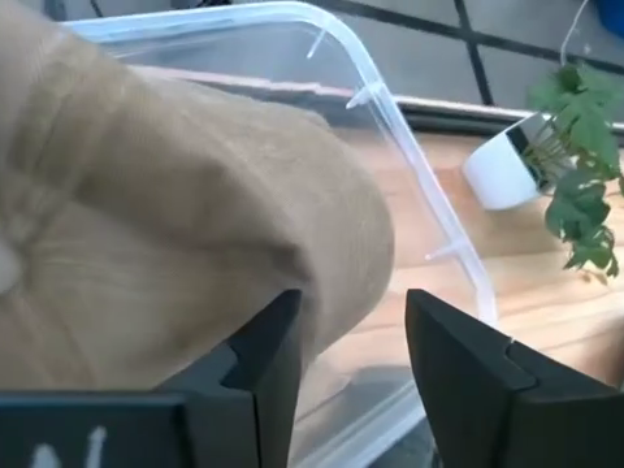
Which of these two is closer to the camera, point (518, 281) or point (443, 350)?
point (443, 350)

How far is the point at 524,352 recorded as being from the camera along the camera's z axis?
6.9cm

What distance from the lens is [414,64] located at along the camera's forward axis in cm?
178.2

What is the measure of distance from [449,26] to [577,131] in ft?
6.36

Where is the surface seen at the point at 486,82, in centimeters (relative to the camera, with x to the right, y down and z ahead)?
(81.9, -70.9, 195.5)

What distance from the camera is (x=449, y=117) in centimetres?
42.4

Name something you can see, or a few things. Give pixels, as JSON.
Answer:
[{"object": "tan hat", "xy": [134, 234]}]

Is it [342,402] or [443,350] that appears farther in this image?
[342,402]

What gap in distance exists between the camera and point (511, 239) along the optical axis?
16.83 inches

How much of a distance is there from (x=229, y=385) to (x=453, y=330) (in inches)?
1.66

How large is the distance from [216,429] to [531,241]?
0.46 metres

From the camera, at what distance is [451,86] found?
6.040 ft

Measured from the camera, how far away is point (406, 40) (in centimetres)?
180.4

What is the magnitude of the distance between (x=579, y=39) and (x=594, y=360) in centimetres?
267.2

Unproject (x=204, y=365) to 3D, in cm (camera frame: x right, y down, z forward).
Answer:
(-1.7, 2.1, 6.6)

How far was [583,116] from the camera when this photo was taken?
310mm

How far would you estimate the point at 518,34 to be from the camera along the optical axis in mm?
2184

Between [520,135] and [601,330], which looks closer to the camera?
[520,135]
